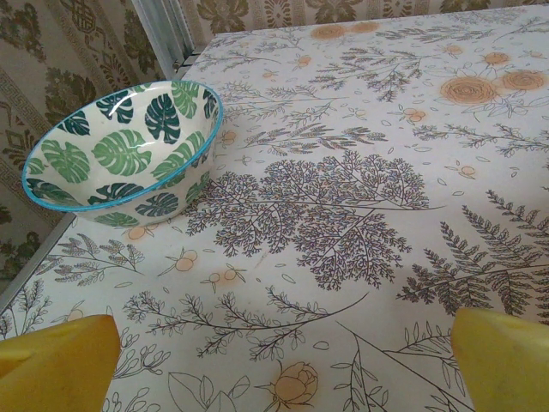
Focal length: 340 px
Between the point at (147, 355) and the leaf-patterned bowl at pixel (120, 150), the nearer to the camera turns out to be the point at (147, 355).
Of the point at (412, 322) and the point at (62, 137), the one with the larger depth is the point at (62, 137).
The distance separating the point at (472, 61) and the leaf-patterned bowl at pixel (120, 150) is roughly 30.0 cm.
In this image, the depth of the point at (84, 398) is roughly 8.0 cm.
Comparing how far the point at (211, 327) and the point at (472, 61) are from the camera, the nearer is the point at (211, 327).
In camera coordinates, the point at (447, 34) has a depth of 32.5 cm.
